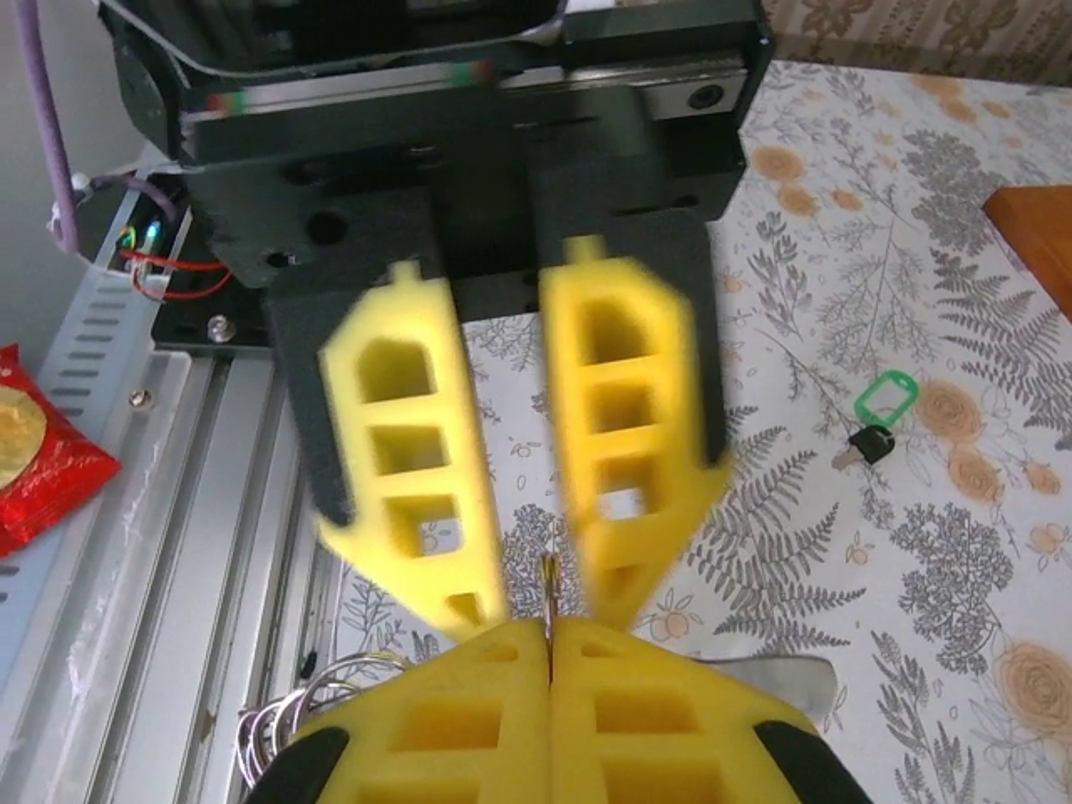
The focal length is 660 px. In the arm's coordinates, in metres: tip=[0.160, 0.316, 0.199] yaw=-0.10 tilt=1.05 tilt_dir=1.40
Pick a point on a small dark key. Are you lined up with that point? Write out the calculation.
Small dark key: at (873, 443)
Going straight down, the gripper lands at: (481, 773)
Offset right in the picture ≈ 0.199 m
Offset up in the picture ≈ 0.151 m
Picture right, in the arm's axes = (cos(yaw), sin(yaw)) = (cos(-0.10), sin(-0.10)) = (0.995, -0.100)
Picture up, in the arm's axes = (-sin(yaw), cos(yaw)) = (0.100, 0.995)
Move = offset right × picture right + offset up × picture up = 0.199 × (0.995, -0.100) + 0.151 × (0.100, 0.995) = (0.213, 0.130) m
Target = tip + move = (0.160, 0.316) + (0.213, 0.130) = (0.373, 0.446) m
Distance to move = √(0.213² + 0.130²) = 0.250 m
Lined up (within 0.02 m)? 0.250 ≥ 0.02, so no
